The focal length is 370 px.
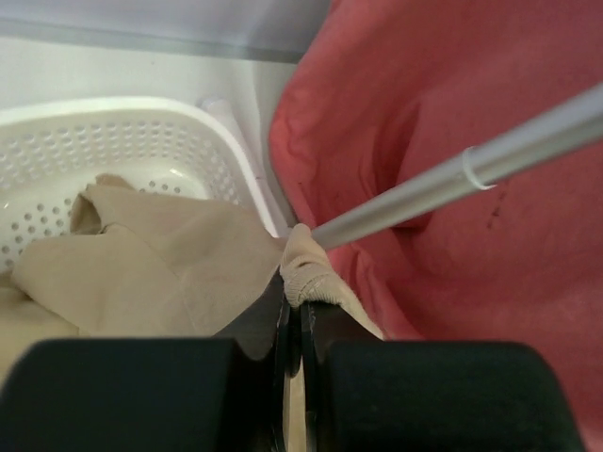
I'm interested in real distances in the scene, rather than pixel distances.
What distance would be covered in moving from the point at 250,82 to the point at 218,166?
15.0cm

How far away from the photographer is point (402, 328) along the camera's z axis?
0.305m

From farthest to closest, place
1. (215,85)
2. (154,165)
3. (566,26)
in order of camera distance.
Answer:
(215,85)
(154,165)
(566,26)

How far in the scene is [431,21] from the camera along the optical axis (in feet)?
1.004

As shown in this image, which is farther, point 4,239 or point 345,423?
point 4,239

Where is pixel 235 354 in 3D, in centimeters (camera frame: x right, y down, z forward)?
(-0.7, 1.2, 3.5)

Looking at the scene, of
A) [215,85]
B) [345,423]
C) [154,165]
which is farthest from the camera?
[215,85]

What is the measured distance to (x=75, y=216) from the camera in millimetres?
312

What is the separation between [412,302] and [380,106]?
20.8 centimetres

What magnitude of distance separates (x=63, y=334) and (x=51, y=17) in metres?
0.316

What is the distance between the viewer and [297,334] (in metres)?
0.098

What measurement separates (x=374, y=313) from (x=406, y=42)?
24.5 centimetres

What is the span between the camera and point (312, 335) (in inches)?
3.09

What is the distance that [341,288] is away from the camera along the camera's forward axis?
10.4 centimetres

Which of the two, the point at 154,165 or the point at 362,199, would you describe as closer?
the point at 154,165

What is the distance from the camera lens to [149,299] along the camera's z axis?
0.836 ft

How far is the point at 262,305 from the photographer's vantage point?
0.331ft

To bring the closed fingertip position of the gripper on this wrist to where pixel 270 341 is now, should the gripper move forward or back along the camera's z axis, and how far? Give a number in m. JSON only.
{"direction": "back", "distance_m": 0.074}

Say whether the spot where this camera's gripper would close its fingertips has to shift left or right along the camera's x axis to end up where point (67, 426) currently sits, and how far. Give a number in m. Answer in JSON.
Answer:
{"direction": "left", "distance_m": 0.018}

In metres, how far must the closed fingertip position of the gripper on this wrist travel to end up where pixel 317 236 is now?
0.165

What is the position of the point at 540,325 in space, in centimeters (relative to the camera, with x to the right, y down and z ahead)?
(15.6, 6.3, 24.0)

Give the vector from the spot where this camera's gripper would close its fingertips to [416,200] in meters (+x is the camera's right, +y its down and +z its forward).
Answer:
(0.068, -0.036, 0.065)

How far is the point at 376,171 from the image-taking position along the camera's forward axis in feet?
1.433

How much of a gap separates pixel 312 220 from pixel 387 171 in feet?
0.356

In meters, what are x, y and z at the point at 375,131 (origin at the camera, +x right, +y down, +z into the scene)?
(0.083, -0.113, 0.421)
